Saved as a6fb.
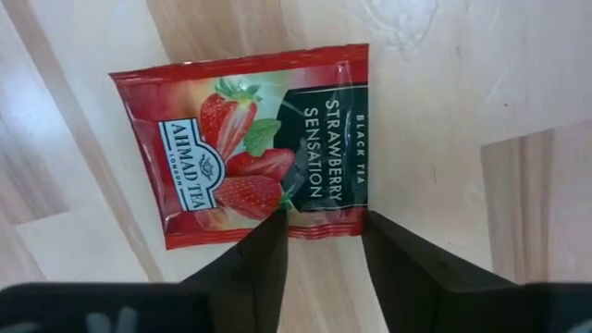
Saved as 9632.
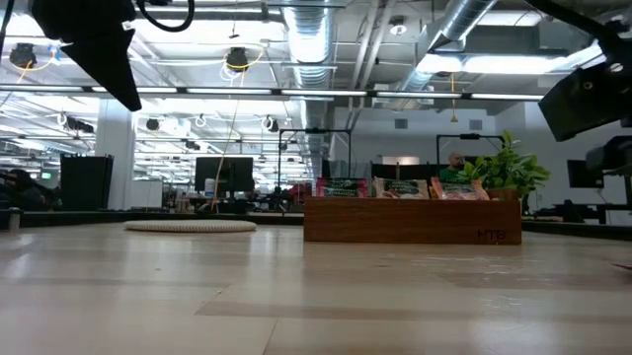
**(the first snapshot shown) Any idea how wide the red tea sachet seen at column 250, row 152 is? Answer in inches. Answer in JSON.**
{"answer_in": 2.4}

